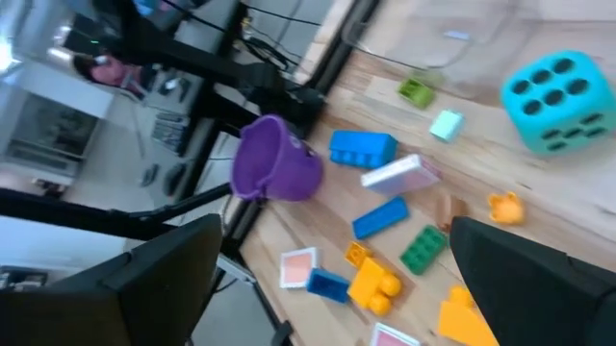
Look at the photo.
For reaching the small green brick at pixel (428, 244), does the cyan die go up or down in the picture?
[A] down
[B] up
[A]
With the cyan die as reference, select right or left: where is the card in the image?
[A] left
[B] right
[A]
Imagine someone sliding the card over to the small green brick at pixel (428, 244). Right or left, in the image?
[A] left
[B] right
[B]
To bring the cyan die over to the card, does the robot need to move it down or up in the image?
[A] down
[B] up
[A]
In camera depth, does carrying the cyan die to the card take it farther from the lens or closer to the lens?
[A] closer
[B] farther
[B]
